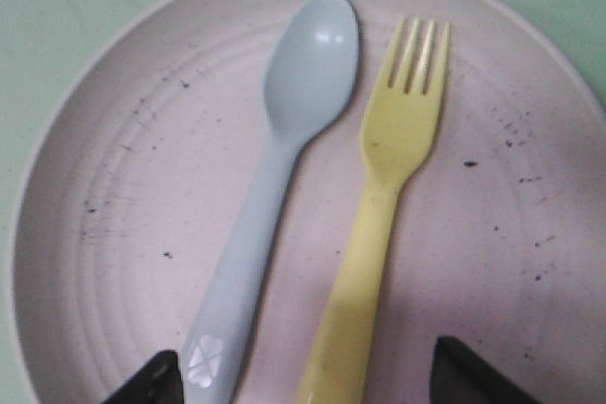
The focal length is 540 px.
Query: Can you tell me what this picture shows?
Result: A blue-grey spoon and a yellow fork lie side by side on a pale pinkish plate with dark specks, with two dark gripper tips at the bottom edge.
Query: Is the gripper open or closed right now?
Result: The gripper is open.
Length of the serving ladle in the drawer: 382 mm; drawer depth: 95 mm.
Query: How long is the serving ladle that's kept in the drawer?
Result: The serving ladle is 382 mm long.
Query: Right or left: which way to slide the gripper toward the fork located at 376,260?
Result: right
